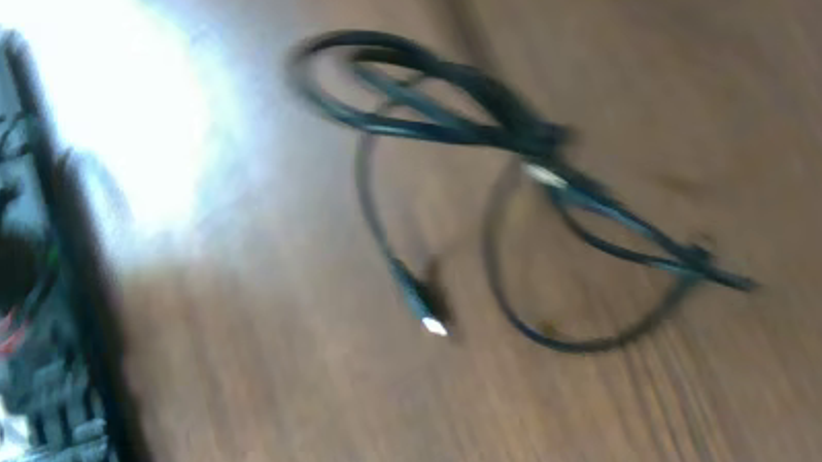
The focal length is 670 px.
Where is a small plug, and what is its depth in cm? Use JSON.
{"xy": [423, 302], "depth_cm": 43.8}
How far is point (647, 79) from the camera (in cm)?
43.3
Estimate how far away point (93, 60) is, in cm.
51.8
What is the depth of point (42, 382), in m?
0.458
